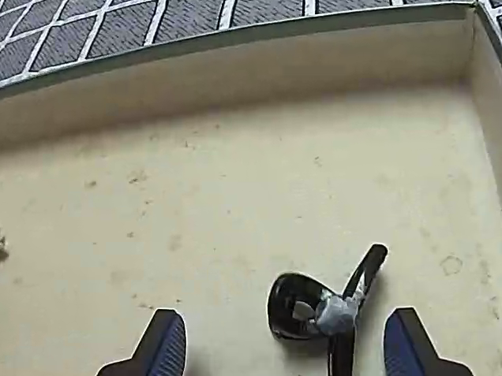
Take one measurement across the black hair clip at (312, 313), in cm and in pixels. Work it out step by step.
Physical size ~ 2.3 cm
Opposite edges: (267, 302), (356, 324)
Size in the image = sqrt((356 - 267)**2 + (324 - 302)**2) = 92 px
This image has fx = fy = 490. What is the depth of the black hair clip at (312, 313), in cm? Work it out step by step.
Depth = focal length * physical size / size in the image = 490 * 2.3 / 92 = 12.2 cm
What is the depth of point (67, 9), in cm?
25.9
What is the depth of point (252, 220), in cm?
15.6
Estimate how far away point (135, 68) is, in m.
0.17
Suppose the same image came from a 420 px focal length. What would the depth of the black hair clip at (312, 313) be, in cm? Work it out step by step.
Depth = focal length * physical size / size in the image = 420 * 2.3 / 92 = 10.5 cm
